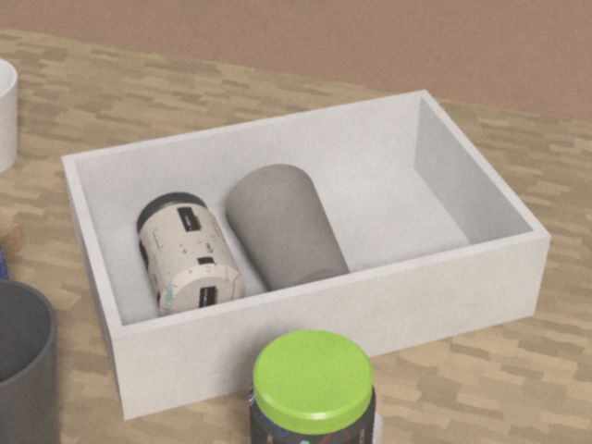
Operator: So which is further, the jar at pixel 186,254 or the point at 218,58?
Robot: the point at 218,58
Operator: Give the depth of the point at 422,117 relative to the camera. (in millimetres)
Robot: 802mm
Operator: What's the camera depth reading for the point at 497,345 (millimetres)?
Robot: 681mm
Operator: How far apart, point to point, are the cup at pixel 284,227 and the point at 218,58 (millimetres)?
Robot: 2193mm
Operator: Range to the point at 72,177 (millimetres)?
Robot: 707mm
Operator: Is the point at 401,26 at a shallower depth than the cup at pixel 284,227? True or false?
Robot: false
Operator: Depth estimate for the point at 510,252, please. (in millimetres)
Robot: 654mm
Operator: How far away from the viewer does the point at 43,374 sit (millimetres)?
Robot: 531mm
